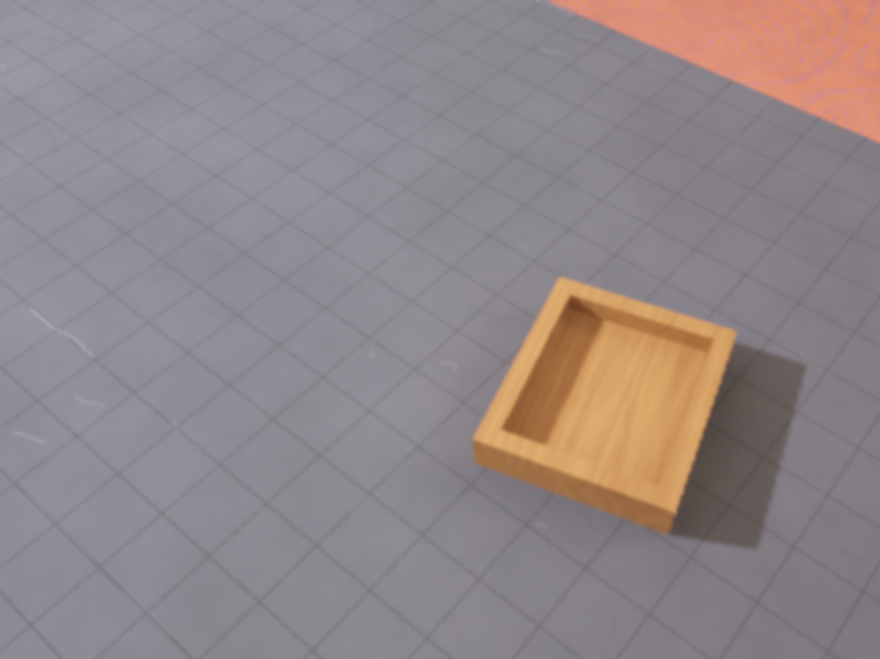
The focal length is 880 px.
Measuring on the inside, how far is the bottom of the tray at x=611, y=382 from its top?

0.8 cm

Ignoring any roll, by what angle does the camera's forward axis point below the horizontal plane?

50°

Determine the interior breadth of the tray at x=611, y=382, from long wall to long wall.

5.3 cm

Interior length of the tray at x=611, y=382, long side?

6.3 cm

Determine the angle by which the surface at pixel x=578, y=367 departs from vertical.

90°

